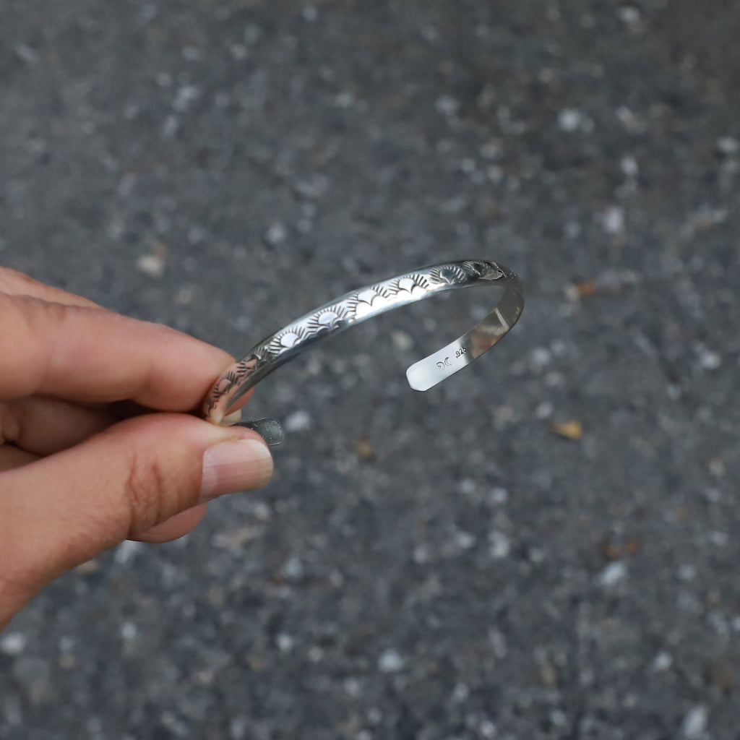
Prompt: What is the longest measurement of the sterling silver bracelet at x=370, y=308? In millimetres, please. Tell me briefly.
Response: At its longest, the sterling silver bracelet at x=370, y=308 measures roughly 60 millimetres.

Prompt: How far off is the sterling silver bracelet at x=370, y=308 from whoever took this picture? In millimetres, please. Tell me briefly.
Response: The z-distance from the camera to the sterling silver bracelet at x=370, y=308 is 223 millimetres.

